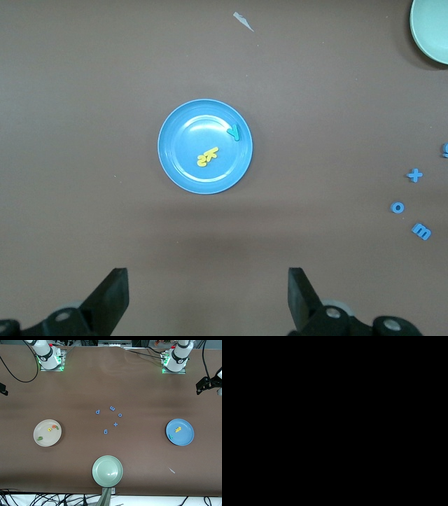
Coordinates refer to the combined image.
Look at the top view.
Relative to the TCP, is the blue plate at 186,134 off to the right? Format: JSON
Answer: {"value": false}
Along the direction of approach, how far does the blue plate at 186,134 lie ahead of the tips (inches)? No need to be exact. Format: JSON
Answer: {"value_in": 17}
